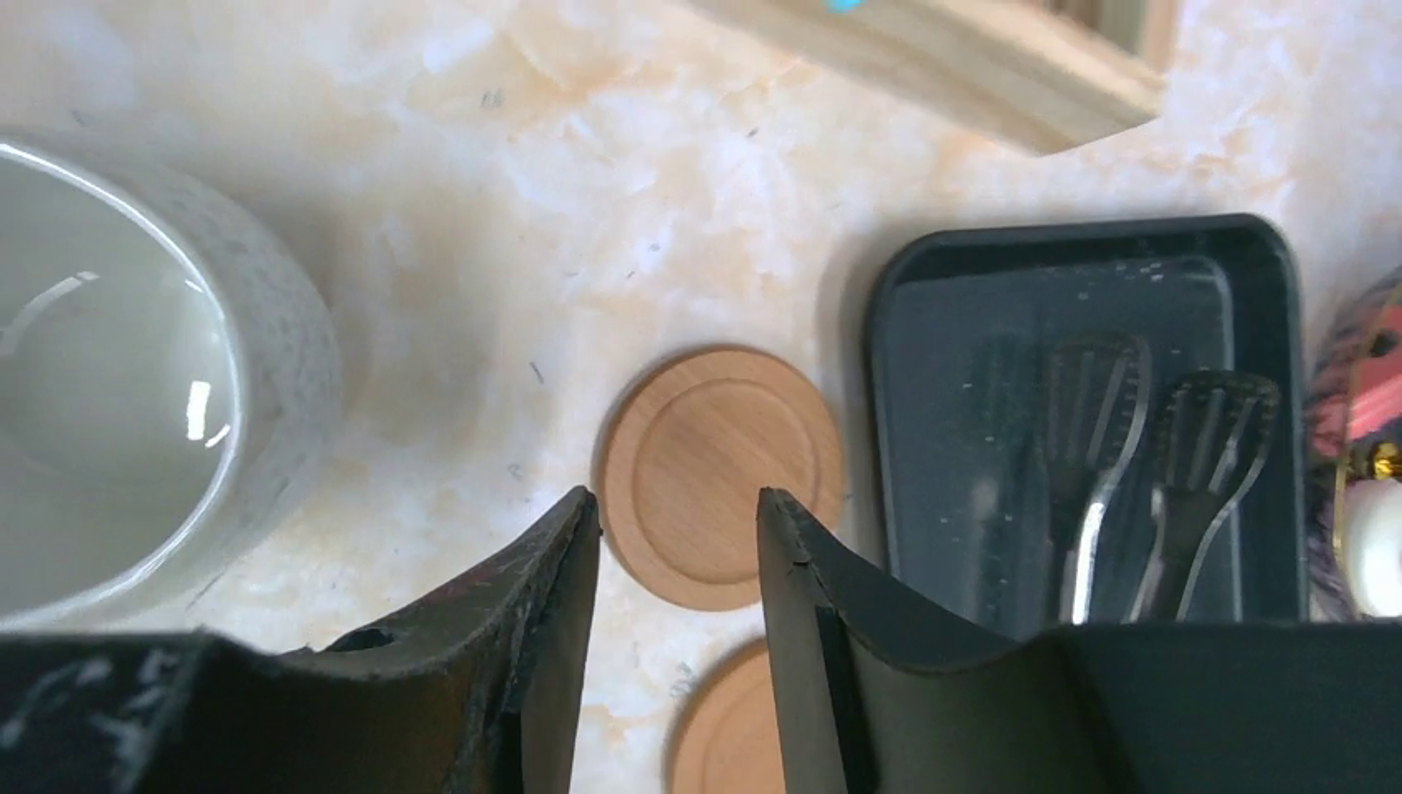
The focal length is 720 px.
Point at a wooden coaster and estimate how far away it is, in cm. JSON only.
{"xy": [723, 434], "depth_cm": 24.5}
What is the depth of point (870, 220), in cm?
26.7
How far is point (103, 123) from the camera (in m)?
0.18
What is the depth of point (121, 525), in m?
0.17
